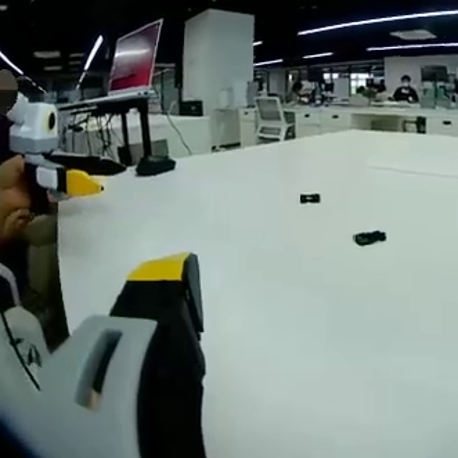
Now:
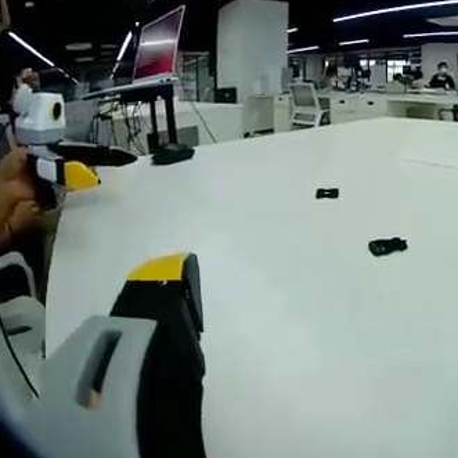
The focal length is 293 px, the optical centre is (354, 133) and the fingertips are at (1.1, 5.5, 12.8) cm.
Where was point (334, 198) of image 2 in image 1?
[316, 203]
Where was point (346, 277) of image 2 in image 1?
[334, 279]
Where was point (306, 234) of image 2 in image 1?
[293, 237]
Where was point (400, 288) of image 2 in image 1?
[387, 288]
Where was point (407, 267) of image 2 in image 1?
[393, 268]
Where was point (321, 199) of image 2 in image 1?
[304, 204]
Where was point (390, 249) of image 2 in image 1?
[373, 246]
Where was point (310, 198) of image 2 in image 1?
[294, 204]
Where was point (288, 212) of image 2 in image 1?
[274, 216]
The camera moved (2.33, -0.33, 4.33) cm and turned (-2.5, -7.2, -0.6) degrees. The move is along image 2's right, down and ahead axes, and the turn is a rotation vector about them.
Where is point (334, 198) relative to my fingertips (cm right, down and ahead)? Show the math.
Match in image 1: (316, 203)
Lens distortion: small
Without the rotation = (316, 203) rotated by (2.5, 7.2, 0.6) degrees = (353, 189)
Disparity in x = 353 - 334 = 19 px
Pixels from centre = 353 - 354 = -1 px
Depth = (focal length × move right - pixels from centre × move ahead) / disparity = (293 × 2.33 - (-1) × 4.33) / 19 = (682.69 - (-4.33)) / 19 = 687.02 / 19 = 36.2 cm
Right of the camera ≈ -2.6 cm
Down from the camera ≈ 8.3 cm
From the fingertips = (right, down, depth) - fingertips = (-2.6, 8.3, 36.2) - (1.1, 5.5, 12.8) = (-3.7, 2.8, 23.4) cm
Is that point where the fingertips would close? no
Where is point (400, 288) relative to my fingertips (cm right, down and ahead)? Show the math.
Match in image 1: (387, 288)
Lens distortion: too large to triangulate
Estimated depth ≈ 19.1 cm
Right of the camera ≈ 3.4 cm
Down from the camera ≈ 11.4 cm
From the fingertips = (right, down, depth) - fingertips = (3.4, 11.4, 19.1) - (1.1, 5.5, 12.8) = (2.3, 5.9, 6.3) cm
Is that point where the fingertips would close? no
